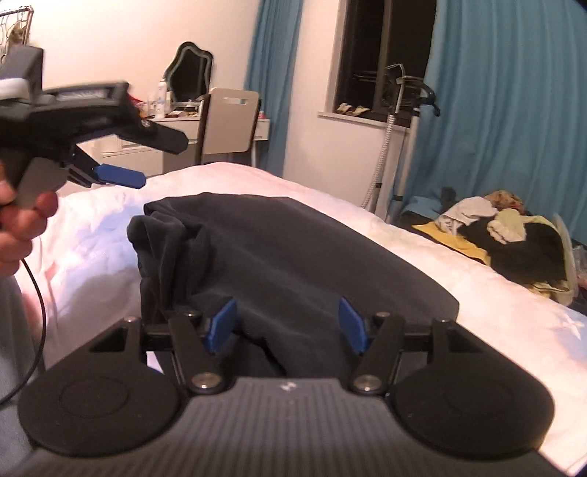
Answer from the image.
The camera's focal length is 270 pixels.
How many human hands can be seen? One
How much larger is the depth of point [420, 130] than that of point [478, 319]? 80.9 cm.
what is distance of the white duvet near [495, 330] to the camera 30.8 cm.
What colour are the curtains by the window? Blue
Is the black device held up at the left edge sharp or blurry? Blurry
